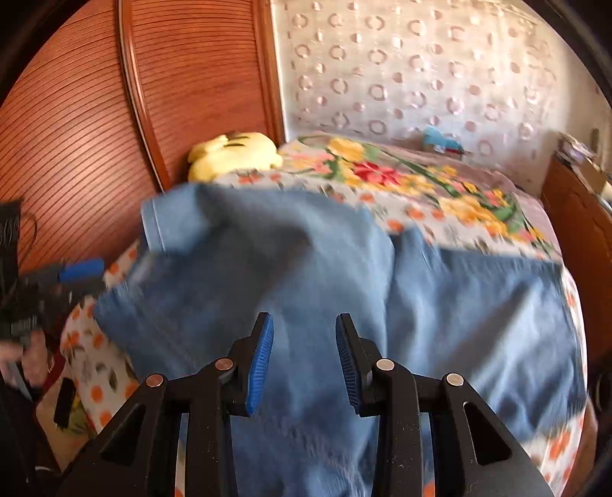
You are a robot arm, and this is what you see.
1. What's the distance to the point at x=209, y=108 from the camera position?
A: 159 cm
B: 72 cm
B
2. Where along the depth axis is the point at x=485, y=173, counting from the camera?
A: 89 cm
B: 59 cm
A
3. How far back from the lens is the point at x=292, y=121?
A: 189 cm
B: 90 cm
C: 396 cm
A
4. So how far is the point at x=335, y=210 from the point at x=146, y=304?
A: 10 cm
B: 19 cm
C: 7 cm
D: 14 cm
B
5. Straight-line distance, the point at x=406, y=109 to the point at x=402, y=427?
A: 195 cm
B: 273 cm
A
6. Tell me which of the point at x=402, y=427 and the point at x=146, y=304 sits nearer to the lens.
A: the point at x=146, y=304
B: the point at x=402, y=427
B
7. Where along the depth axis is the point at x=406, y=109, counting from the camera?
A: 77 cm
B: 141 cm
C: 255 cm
B
